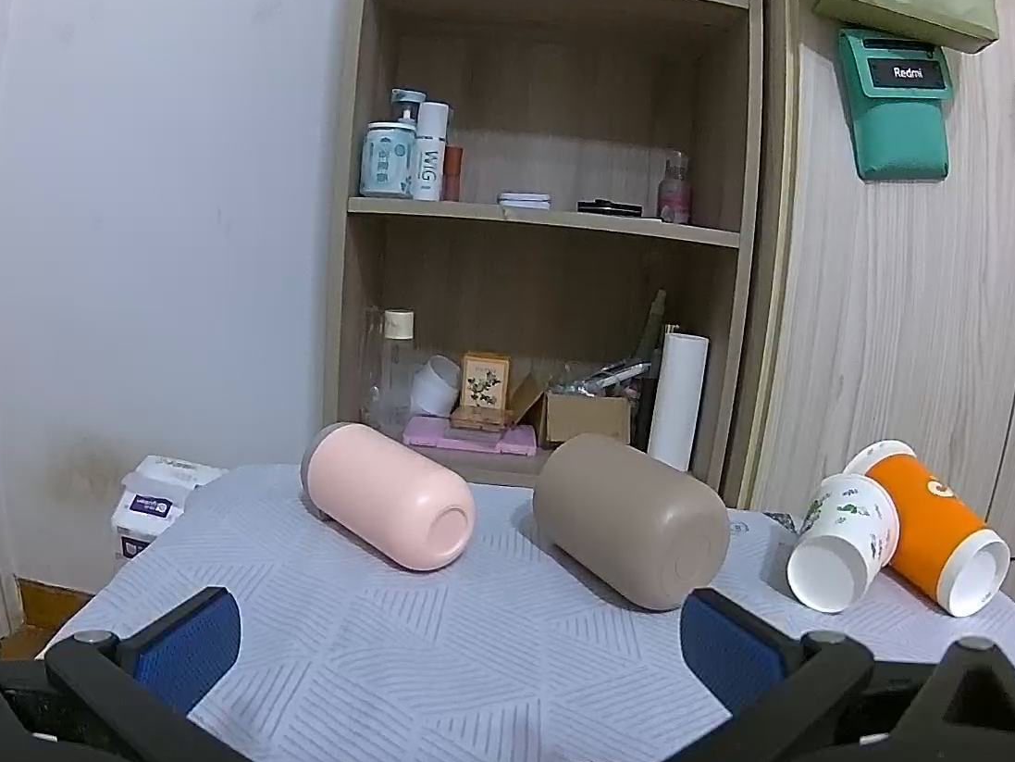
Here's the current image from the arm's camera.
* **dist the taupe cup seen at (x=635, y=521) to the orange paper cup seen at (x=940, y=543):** 21.8 centimeters
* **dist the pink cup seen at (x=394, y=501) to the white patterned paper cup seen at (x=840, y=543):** 25.4 centimeters
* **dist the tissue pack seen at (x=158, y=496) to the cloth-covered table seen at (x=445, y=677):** 77.4 centimeters
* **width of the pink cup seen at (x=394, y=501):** 6.0 centimeters
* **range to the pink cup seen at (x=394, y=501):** 37.0 centimeters
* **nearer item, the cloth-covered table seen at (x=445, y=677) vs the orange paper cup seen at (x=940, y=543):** the cloth-covered table
